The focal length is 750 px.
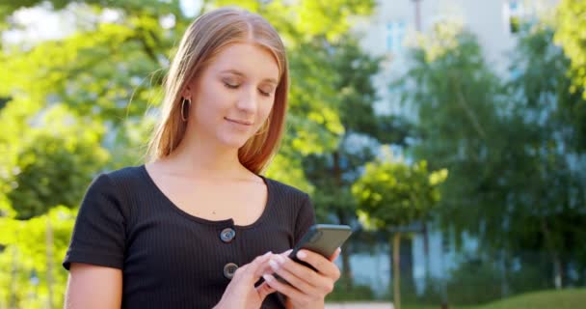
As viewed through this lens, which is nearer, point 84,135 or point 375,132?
point 84,135

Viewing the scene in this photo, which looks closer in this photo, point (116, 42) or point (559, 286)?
point (116, 42)

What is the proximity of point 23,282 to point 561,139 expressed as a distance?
44.3 ft

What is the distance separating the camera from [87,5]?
39.4 feet

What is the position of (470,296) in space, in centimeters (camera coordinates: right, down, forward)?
(469, 375, 1986)

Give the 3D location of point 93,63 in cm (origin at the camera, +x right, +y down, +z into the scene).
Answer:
(-319, -146, 1207)

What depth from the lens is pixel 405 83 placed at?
20.6 meters

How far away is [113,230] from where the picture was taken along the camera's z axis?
1.54 meters

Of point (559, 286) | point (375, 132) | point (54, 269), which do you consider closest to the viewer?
point (54, 269)

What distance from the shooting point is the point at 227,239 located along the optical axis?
159 cm

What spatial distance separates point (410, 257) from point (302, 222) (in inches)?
928

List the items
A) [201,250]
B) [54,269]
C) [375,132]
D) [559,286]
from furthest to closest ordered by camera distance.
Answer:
[375,132], [559,286], [54,269], [201,250]

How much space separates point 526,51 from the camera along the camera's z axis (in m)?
18.4

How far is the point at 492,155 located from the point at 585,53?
292 inches

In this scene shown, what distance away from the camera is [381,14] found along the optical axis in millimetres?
24797

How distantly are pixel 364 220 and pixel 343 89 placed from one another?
353 inches

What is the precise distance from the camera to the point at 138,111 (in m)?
11.3

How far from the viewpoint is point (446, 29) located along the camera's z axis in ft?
64.2

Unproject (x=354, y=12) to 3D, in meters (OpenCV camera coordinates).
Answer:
(1.04, -2.42, 12.80)

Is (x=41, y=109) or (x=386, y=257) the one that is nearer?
(x=41, y=109)

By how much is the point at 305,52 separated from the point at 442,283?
34.7 feet

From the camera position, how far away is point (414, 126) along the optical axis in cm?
2088

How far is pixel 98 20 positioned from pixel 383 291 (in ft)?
38.0
